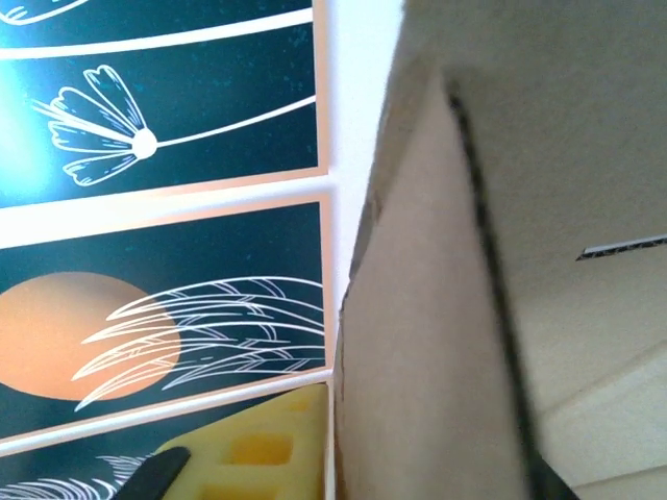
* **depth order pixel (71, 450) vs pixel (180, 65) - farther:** pixel (71, 450)
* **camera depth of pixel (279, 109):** 39.4 centimetres
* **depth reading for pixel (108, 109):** 35.6 centimetres
